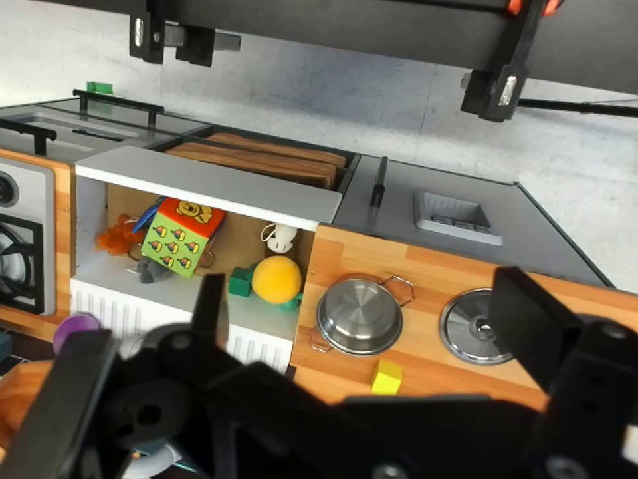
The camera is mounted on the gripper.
depth reading for the silver pot at (359, 316): 60 centimetres
distance camera to the spot at pixel (111, 201): 73 centimetres
nearer the camera, the lid at (467, 326) or the spot at pixel (10, 88): the lid at (467, 326)
the spot at pixel (593, 32) depth value: 37 centimetres
direct distance the lid at (467, 326)–the silver pot at (359, 316): 12 centimetres
the spot at pixel (101, 168) observed depth: 65 centimetres
Distance (the spot at pixel (10, 88), the spot at pixel (476, 160)): 122 centimetres
